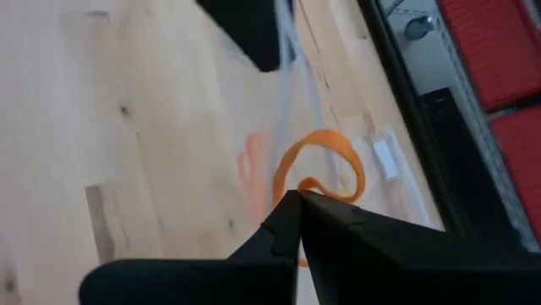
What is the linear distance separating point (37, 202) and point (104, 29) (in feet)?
0.509

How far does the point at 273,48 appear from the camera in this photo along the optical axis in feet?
0.299

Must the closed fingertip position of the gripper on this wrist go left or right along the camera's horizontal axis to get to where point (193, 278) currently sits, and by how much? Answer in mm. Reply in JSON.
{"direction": "left", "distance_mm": 21}

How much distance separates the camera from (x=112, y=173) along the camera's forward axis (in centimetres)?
21.7

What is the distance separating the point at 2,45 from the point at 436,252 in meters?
0.306

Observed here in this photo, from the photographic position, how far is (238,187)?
25.2cm

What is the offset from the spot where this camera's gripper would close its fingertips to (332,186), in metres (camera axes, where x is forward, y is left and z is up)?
(0.181, -0.053, -0.016)

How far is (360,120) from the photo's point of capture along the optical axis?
0.330 meters

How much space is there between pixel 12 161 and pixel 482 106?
1.268 metres

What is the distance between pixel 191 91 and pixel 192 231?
0.128 meters

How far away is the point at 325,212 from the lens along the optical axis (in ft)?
0.252

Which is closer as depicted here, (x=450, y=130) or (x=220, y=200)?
(x=220, y=200)

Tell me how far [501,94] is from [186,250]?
118.1 centimetres

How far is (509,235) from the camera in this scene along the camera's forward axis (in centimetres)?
60.7

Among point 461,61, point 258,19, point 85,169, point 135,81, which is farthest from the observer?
point 461,61

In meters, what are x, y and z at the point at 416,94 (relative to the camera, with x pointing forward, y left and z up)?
(0.354, -0.187, 0.077)

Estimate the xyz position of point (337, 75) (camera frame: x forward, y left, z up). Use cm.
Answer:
(33.5, -8.0, 9.6)

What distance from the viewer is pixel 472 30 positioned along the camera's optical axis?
100.7cm

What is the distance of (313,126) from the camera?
0.989ft

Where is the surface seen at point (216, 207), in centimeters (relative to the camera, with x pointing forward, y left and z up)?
(24.0, 4.9, -4.7)

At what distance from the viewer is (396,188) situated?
1.061 ft

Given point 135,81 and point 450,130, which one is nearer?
point 135,81

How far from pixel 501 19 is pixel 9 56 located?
131.3 cm

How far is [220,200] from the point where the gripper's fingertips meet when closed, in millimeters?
147

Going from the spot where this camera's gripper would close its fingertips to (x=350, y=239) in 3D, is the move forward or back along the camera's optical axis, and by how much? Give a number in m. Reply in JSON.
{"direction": "back", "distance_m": 0.047}

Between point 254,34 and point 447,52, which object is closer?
point 254,34

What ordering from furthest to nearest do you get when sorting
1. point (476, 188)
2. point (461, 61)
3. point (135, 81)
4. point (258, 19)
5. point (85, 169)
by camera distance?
point (461, 61)
point (476, 188)
point (135, 81)
point (85, 169)
point (258, 19)
